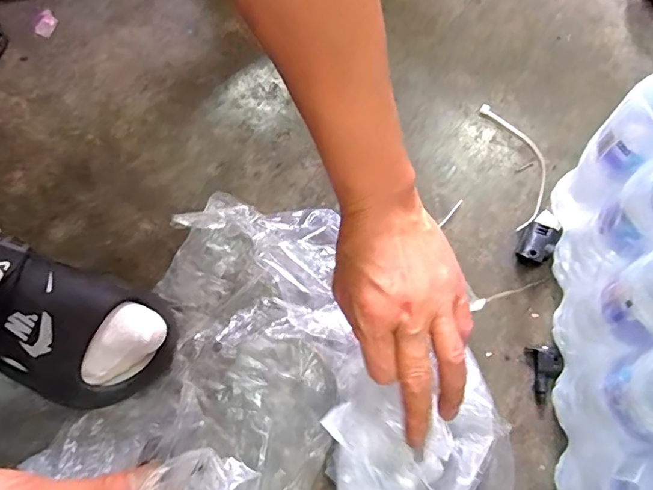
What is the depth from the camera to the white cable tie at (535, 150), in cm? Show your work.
Edge pixels: (485, 103), (525, 227)
True span across the line of sight ≈ 13.4 cm
Span in pixels = √((525 - 485)² + (227 - 103)²) = 130 px
Focal length ≈ 470 px
Depth = focal length · true span / span in pixels = 470 · 13.4 / 130 = 48.4 cm
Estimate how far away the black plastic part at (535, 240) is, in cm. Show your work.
Edge pixels: (539, 223), (526, 263)
True span across the line of sight ≈ 4.1 cm
Span in pixels = √((539 - 526)² + (263 - 223)²) = 42 px
Depth = focal length · true span / span in pixels = 470 · 4.1 / 42 = 45.9 cm
